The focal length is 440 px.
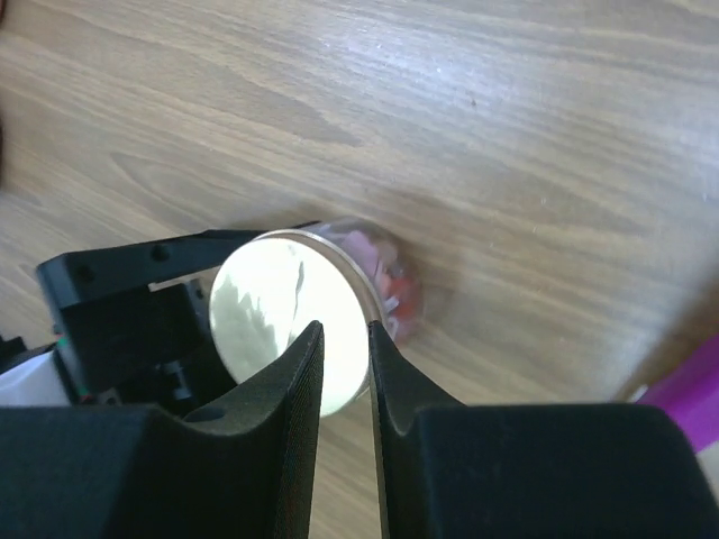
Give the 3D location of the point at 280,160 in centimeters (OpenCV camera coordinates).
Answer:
(-4.6, -6.3, 24.7)

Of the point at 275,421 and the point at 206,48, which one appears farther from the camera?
the point at 206,48

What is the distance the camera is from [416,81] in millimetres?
204

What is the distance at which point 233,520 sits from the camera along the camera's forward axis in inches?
2.41

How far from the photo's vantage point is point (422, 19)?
0.643 ft

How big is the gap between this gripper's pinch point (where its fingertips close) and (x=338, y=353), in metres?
0.029

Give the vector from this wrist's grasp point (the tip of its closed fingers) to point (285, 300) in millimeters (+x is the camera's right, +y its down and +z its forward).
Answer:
(-25, -8, 32)

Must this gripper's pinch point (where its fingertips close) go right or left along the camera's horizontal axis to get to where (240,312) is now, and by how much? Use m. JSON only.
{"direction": "left", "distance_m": 0.048}

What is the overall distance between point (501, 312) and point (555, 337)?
0.027m

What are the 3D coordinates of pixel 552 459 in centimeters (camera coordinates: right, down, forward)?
(1.4, 1.4, 3.2)

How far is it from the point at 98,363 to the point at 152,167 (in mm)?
151

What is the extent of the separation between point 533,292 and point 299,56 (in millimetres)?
166

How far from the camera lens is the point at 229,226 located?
276 millimetres

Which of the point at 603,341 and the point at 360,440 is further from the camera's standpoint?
the point at 360,440

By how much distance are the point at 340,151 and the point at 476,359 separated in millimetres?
128

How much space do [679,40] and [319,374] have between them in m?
0.176

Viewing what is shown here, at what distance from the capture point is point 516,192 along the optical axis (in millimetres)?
197

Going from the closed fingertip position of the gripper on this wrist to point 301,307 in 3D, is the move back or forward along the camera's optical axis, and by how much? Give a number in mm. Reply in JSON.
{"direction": "forward", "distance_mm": 29}

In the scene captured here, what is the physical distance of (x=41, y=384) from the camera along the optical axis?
185mm

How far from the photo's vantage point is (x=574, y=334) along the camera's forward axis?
0.201m

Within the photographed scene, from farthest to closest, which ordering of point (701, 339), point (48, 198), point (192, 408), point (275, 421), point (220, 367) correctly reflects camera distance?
point (48, 198) → point (220, 367) → point (192, 408) → point (701, 339) → point (275, 421)

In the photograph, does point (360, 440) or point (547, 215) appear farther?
point (360, 440)

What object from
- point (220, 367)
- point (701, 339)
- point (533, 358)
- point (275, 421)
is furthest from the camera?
point (220, 367)

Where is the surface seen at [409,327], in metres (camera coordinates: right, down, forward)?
(0.024, 0.028, 0.227)

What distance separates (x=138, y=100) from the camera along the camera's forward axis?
284mm

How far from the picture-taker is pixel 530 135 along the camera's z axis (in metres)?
0.188

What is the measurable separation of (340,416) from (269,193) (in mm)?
143
